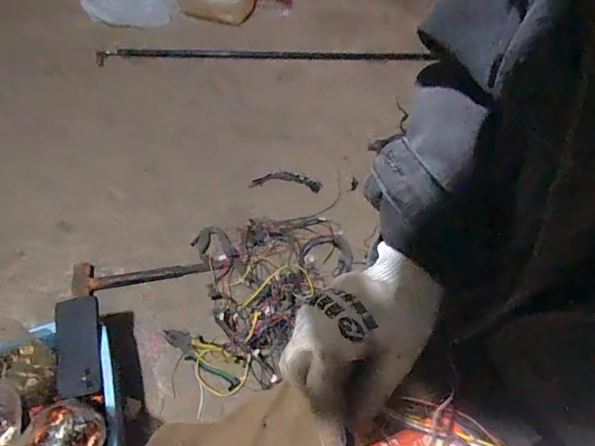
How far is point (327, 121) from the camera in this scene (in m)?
1.340

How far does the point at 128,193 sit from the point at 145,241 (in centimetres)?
14.0

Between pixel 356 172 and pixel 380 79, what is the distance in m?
0.416

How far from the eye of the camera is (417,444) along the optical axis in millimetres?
324

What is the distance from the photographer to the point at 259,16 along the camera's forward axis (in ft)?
5.222

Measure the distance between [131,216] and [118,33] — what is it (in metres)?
0.700

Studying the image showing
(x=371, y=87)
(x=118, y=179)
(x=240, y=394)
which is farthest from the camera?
(x=371, y=87)

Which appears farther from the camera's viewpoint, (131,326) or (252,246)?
(252,246)

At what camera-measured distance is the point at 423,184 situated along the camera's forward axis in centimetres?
33.0

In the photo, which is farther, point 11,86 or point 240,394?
point 11,86

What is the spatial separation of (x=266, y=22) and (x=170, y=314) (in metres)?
1.190

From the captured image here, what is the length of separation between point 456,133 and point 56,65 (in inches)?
52.06

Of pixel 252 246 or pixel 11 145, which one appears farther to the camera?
pixel 11 145

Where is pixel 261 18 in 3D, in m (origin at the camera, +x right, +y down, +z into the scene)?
(-0.132, -0.762, 1.599)

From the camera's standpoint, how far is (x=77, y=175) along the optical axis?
1.061 meters

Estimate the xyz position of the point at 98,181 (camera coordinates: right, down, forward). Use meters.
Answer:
(-0.496, -0.104, 1.072)

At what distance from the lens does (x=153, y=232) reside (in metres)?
1.049

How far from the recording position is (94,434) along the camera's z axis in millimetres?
577

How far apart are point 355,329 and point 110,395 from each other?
53.6 centimetres

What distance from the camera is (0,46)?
47.49 inches

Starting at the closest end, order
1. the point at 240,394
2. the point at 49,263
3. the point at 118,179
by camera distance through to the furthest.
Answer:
1. the point at 240,394
2. the point at 49,263
3. the point at 118,179

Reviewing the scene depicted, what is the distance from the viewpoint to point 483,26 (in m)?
0.308

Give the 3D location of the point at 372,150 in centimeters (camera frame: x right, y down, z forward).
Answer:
(21.3, -20.7, 122.4)
